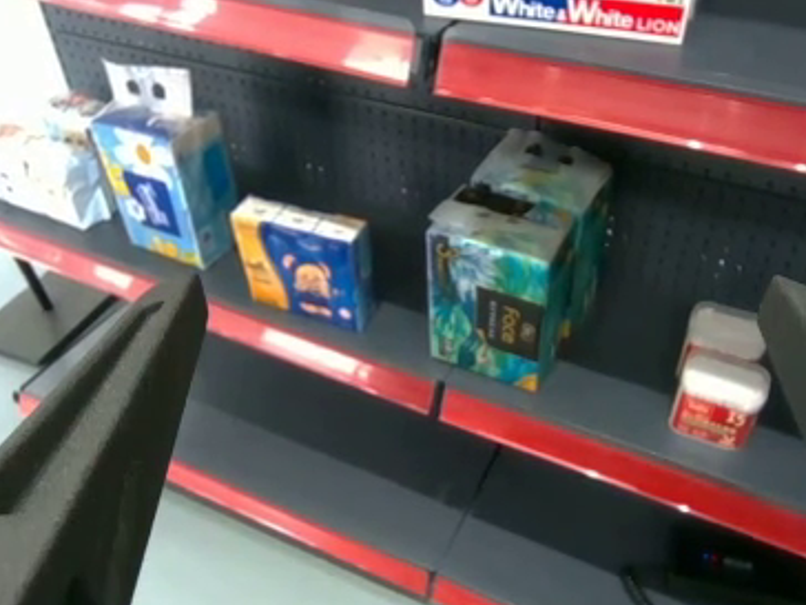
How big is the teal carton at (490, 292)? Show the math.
Real size ≈ 19.1 cm
Endpoints: (474, 370), (511, 199)
Apparent size = √((511 − 474)² + (370 − 199)²) = 175 px
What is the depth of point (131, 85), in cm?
90.4
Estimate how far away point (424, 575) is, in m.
1.01
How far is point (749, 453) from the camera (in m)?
0.73
